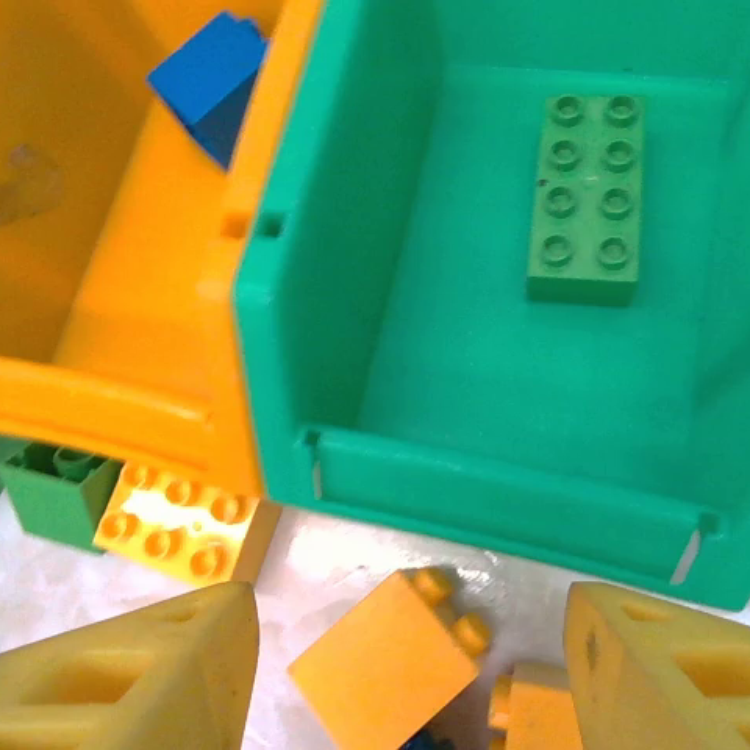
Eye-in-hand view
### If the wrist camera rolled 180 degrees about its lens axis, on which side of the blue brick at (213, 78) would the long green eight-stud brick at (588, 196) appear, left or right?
left

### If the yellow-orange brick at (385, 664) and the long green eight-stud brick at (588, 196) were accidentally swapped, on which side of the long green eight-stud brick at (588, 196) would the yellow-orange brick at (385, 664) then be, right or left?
right

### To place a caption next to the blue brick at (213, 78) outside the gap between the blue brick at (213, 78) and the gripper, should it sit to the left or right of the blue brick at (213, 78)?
left

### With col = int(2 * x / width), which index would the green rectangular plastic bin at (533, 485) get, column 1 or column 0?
column 1

